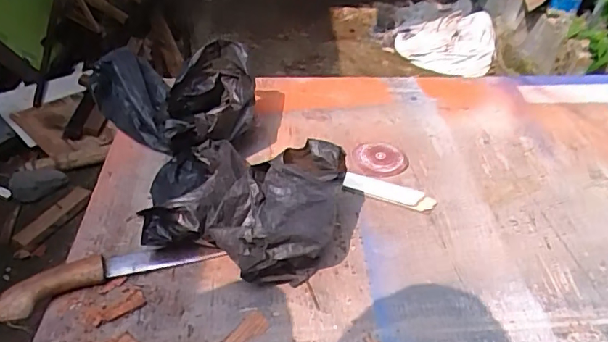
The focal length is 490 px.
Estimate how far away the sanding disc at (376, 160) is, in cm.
85.6
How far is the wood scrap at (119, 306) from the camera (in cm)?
62.0
